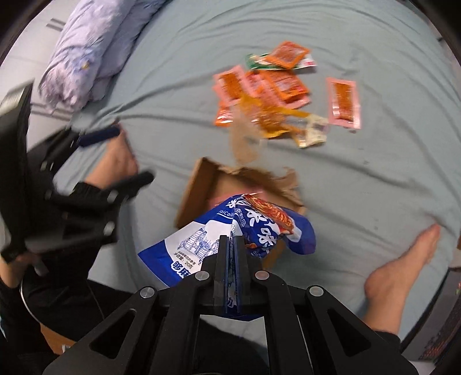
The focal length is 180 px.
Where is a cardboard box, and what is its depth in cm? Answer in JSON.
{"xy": [212, 180], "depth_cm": 27.8}
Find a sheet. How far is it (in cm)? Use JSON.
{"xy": [377, 185], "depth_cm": 19.0}
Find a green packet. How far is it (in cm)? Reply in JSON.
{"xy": [255, 61], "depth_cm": 27.2}
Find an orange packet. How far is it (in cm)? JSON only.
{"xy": [287, 54], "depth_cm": 24.4}
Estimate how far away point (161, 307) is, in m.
0.062
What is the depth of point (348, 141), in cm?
21.0
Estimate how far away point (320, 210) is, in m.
0.222
